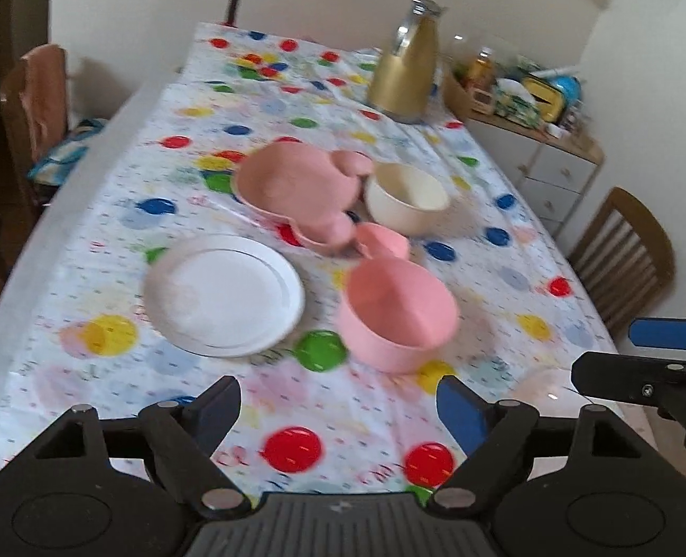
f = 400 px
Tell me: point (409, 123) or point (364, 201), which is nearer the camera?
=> point (364, 201)
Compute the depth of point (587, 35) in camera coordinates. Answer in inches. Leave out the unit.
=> 43.1
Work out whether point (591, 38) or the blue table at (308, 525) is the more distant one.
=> no blue table visible
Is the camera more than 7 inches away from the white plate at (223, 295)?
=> yes
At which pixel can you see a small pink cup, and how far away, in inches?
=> (383, 242), 19.4 inches
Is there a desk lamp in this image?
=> no
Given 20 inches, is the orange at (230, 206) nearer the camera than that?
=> orange not visible
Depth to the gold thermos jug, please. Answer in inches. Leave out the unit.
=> 29.6
